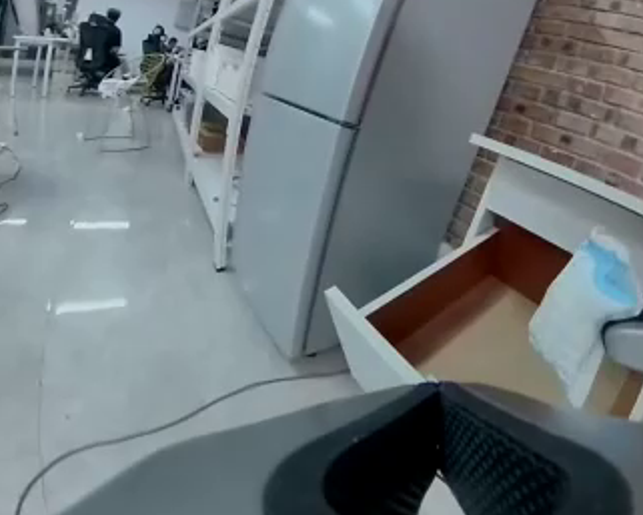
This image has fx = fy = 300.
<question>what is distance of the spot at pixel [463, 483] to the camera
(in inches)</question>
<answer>3.2 inches.</answer>
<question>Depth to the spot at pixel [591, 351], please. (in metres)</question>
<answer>0.132 metres.</answer>
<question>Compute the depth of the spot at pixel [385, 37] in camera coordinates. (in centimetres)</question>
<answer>50.3 centimetres.</answer>
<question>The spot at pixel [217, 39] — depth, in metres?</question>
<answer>1.525 metres.</answer>
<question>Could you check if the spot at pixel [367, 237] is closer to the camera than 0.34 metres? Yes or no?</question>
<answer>No.</answer>
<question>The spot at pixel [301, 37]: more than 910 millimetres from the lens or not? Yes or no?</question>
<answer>No.</answer>
